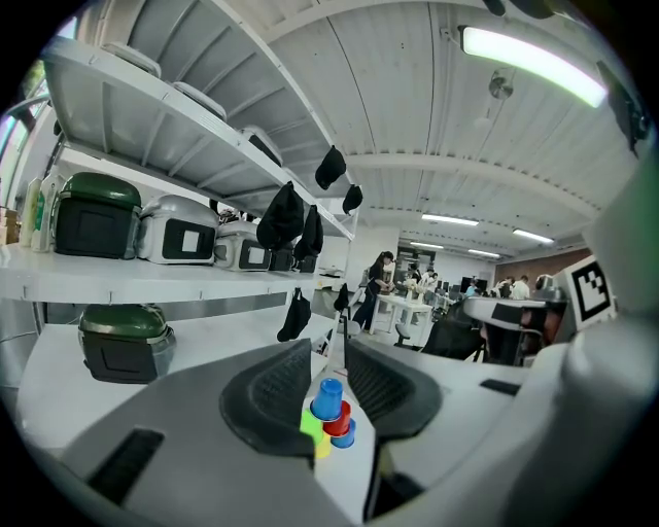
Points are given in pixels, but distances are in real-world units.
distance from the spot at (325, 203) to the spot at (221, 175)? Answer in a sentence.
The vector from the spot at (325, 203) to the spot at (221, 175) has a length of 4315 mm.
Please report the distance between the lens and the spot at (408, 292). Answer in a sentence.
Judging by eye, the spot at (408, 292) is 2215 mm from the camera.
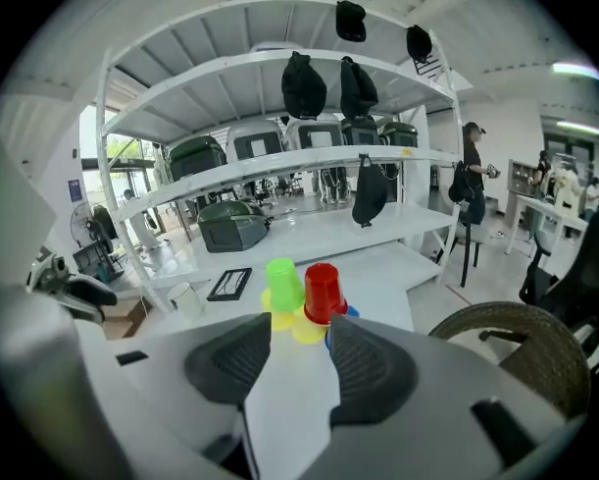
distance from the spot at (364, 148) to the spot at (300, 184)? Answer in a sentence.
The vector from the spot at (364, 148) to the spot at (300, 184) has a length of 4807 mm.
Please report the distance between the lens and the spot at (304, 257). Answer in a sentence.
Judging by eye, the spot at (304, 257) is 638 mm from the camera.
